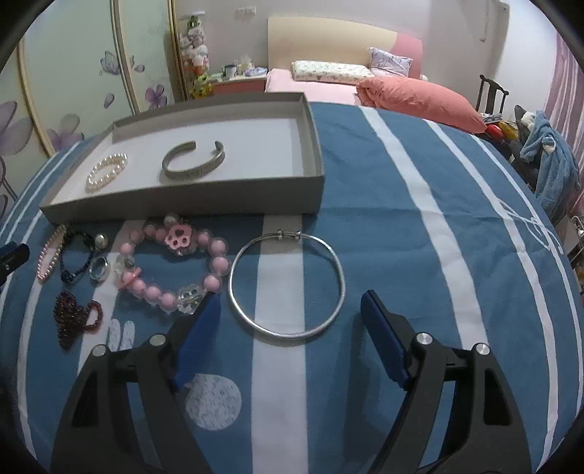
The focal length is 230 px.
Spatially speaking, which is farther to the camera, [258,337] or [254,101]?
[254,101]

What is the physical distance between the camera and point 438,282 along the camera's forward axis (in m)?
0.130

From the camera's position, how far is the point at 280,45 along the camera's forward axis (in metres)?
1.414

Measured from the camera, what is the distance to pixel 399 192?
0.185m

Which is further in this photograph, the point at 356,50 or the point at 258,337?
the point at 356,50

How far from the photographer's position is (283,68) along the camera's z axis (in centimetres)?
159.6

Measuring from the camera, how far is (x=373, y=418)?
0.270 ft

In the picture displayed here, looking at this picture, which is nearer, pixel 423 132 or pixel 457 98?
pixel 423 132

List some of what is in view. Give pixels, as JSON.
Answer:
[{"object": "dark red bead bracelet", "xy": [75, 315]}, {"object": "pink bead bracelet", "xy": [175, 270]}, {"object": "black cord bracelet", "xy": [75, 257]}, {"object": "thin silver bangle", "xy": [287, 283]}, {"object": "small ring", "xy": [99, 270]}]

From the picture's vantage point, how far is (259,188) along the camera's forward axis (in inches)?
5.55

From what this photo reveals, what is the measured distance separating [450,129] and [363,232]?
365mm

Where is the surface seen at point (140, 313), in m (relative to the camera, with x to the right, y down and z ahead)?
(-0.097, 0.049, 0.114)

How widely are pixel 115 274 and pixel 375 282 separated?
186 mm

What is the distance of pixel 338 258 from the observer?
5.62 inches

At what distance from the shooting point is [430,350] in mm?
61

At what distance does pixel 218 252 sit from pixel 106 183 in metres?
0.196

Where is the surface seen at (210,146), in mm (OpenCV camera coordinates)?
(-92, -104, 228)

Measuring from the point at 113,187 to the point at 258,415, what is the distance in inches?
10.15
